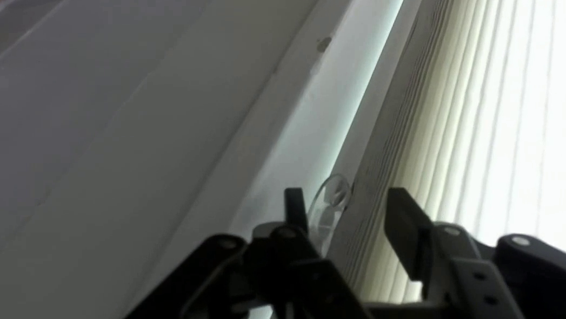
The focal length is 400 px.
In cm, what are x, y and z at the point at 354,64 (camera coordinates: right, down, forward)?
(4.1, -5.4, 22.8)

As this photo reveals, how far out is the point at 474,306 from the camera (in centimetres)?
8.6

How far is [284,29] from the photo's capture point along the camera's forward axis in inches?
11.12

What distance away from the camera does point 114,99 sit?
18.22 inches

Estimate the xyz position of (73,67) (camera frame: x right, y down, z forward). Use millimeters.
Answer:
(-282, -124, 530)

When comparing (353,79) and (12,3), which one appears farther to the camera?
(12,3)

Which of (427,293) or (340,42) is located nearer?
(427,293)

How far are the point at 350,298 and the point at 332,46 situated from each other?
0.163 m

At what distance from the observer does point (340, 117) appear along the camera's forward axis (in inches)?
8.32

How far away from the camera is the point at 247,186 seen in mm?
171

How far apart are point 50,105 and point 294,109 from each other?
0.413 metres

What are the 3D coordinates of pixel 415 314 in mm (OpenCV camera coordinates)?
(31, 36, 93)

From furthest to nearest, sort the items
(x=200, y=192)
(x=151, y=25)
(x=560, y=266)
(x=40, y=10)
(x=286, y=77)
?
(x=40, y=10) → (x=151, y=25) → (x=286, y=77) → (x=200, y=192) → (x=560, y=266)

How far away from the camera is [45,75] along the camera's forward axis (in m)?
0.534

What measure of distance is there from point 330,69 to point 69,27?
1.810ft

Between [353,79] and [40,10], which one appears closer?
[353,79]

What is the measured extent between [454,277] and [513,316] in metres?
0.016

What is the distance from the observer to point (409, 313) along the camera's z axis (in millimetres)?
93

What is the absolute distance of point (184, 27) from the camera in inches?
21.06

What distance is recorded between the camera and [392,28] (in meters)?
0.260

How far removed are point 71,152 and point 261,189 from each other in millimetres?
330

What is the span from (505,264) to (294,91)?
0.122 m

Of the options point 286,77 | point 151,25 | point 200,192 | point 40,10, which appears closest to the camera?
point 200,192
